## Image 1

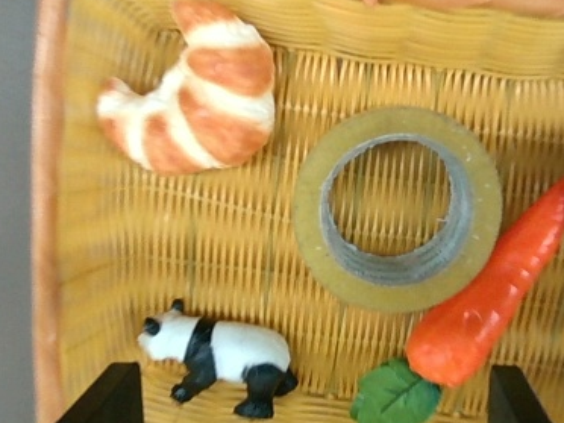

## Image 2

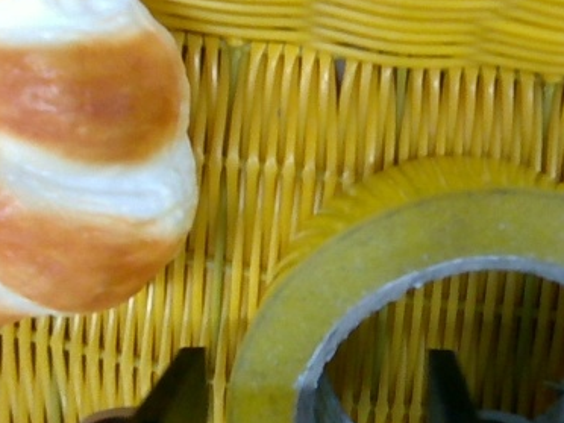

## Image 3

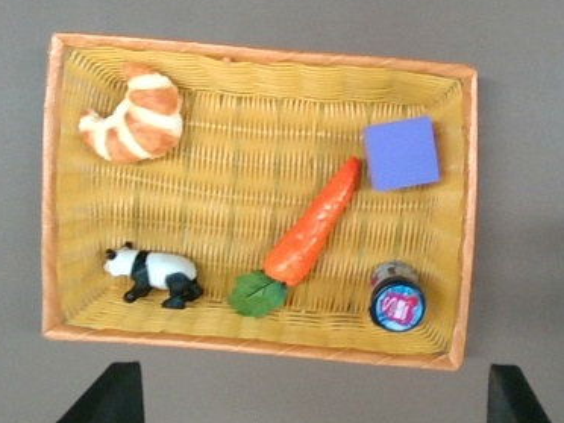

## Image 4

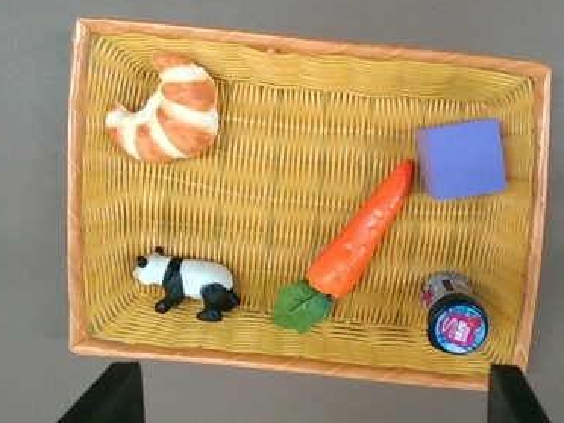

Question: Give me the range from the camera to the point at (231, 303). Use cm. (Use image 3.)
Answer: 57.7

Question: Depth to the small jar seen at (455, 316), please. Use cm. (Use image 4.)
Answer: 46.5

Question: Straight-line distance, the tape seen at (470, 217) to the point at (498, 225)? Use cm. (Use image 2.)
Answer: 0.6

